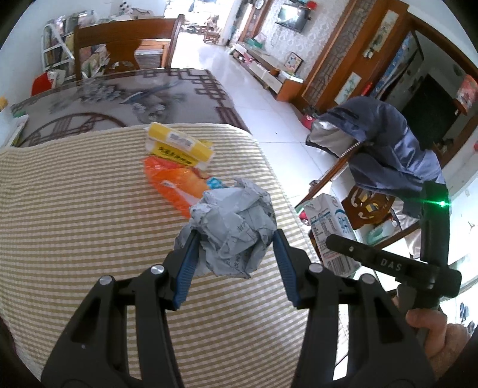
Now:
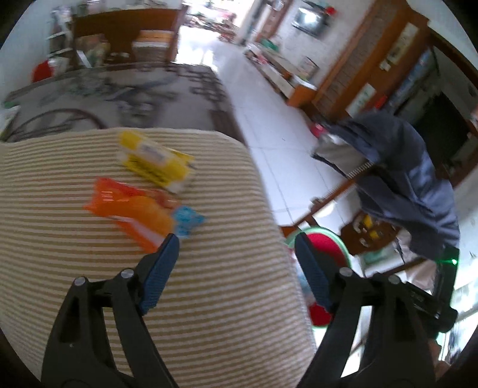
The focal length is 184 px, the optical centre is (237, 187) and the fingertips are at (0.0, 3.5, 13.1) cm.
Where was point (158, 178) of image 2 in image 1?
[185, 161]
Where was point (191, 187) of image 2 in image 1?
[213, 168]
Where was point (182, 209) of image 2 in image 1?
[213, 179]
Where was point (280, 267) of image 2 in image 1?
[298, 235]
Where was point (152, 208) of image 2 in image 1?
[191, 176]
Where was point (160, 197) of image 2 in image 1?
[195, 170]
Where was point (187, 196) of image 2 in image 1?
[211, 174]
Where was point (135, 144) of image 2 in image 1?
[165, 135]
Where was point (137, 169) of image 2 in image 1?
[167, 155]
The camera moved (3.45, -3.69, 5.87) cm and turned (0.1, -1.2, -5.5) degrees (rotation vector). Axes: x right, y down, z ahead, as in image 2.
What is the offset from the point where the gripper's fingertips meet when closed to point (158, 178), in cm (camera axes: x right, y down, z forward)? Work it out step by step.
Match in image 1: (185, 161)
Lens distortion: too large to triangulate
Depth ≈ 23.3 cm
Right of the camera ≈ -10.8 cm
Down from the camera ≈ -1.2 cm
Offset = (right, down, depth) − fingertips = (-10.8, -1.2, 23.3) − (0.0, 3.5, 13.1) = (-10.8, -4.7, 10.2) cm
Between the fingers? no
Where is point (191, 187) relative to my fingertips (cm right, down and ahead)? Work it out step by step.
Match in image 1: (213, 168)
Lens distortion: small
Corrected for the turn = (213, 168) rotated by (-0.1, 1.2, 5.5) degrees = (219, 166)
Disparity in x = 219 − 191 = 28 px
Pixels from centre = 219 − 237 = -18 px
Depth = (focal length × move right − pixels from centre × move ahead) ÷ disparity = (184 × 3.45 − (-18) × 5.87) ÷ 28 = (634.8 − (-105.66)) ÷ 28 = 740.46 ÷ 28 = 26.4 cm
Right of the camera ≈ -6.8 cm
Down from the camera ≈ 0.1 cm
Offset = (right, down, depth) − fingertips = (-6.8, 0.1, 26.4) − (0.0, 3.5, 13.1) = (-6.8, -3.4, 13.3) cm
Between the fingers? no
